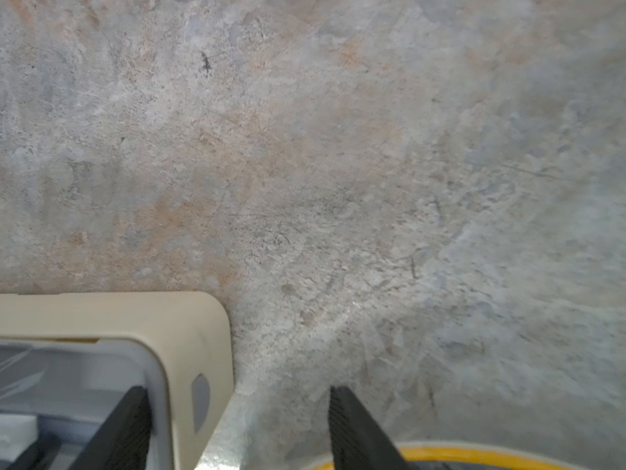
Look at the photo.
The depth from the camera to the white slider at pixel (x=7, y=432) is 9.1 cm.
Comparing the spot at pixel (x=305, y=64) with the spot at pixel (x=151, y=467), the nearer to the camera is the spot at pixel (x=151, y=467).
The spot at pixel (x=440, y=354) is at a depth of 15.0 cm.
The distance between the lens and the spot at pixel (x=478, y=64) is 14.1 cm.
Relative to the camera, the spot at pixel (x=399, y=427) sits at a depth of 15.3 cm.
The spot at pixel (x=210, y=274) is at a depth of 15.6 cm.
